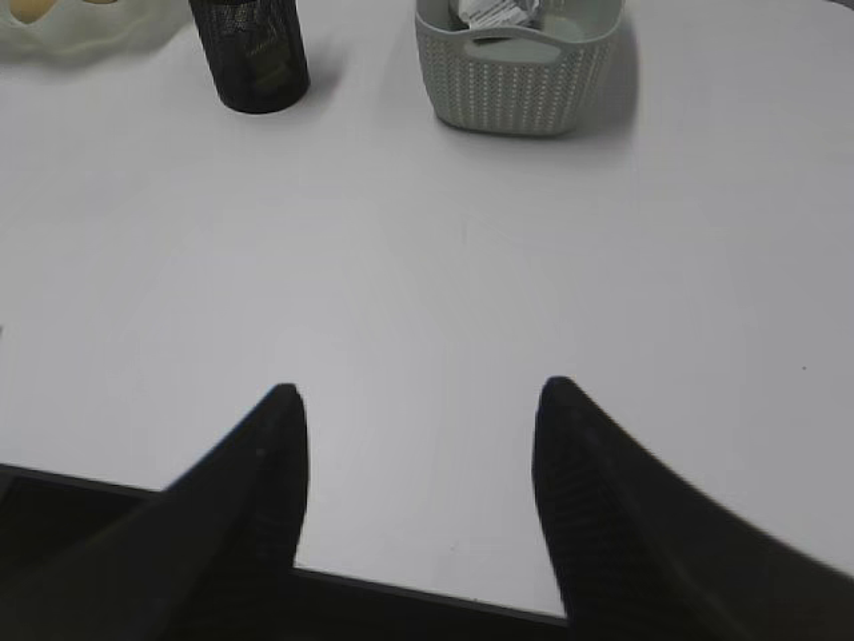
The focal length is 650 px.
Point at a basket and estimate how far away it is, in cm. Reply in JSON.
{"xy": [517, 80], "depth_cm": 46.5}
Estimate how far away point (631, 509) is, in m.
0.08
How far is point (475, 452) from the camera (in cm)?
35.9
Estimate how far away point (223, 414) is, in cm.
37.8
